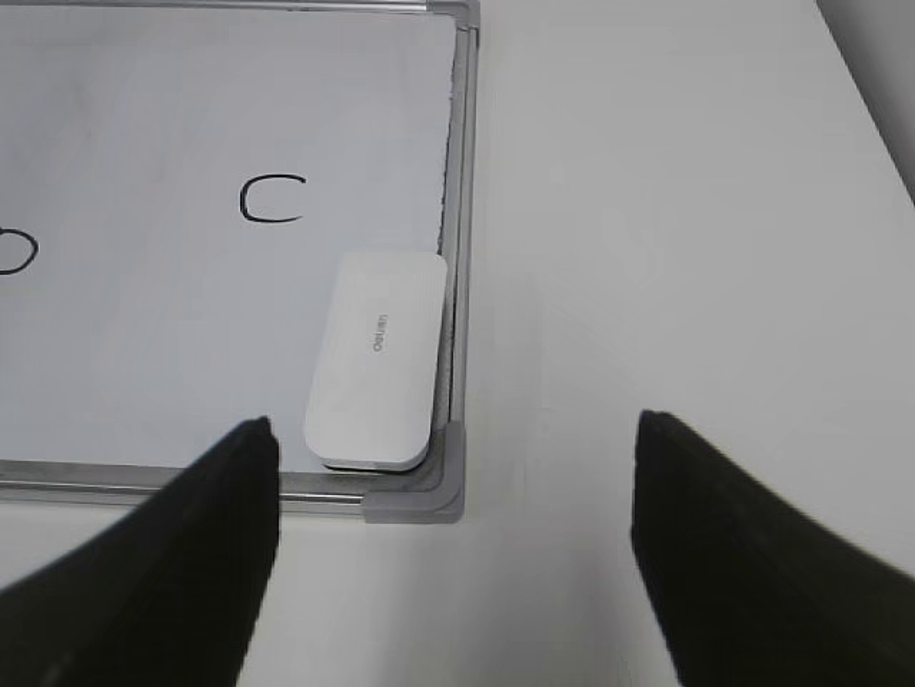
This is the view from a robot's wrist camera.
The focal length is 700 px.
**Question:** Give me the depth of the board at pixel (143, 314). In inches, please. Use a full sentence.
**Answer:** The range from the camera to the board at pixel (143, 314) is 15.9 in.

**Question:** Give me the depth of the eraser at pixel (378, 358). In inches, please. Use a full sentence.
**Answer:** The range from the camera to the eraser at pixel (378, 358) is 13.9 in.

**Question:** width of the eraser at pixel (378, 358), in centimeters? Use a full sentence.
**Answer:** Side to side, the width of the eraser at pixel (378, 358) is about 6.0 cm.

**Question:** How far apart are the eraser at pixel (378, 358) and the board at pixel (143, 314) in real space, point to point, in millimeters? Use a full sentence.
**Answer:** From the eraser at pixel (378, 358) to the board at pixel (143, 314) it is 150 mm.

